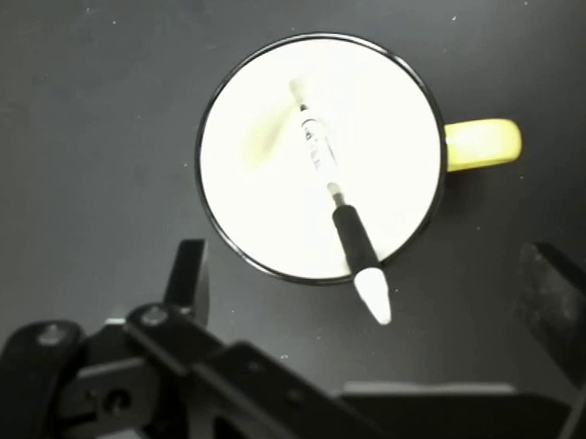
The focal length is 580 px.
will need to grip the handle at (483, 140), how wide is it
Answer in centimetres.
1.8 centimetres
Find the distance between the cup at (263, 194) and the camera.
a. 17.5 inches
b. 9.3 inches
b.
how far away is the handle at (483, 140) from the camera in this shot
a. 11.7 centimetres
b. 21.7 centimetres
b.
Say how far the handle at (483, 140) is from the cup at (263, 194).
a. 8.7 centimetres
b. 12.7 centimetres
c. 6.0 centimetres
a.
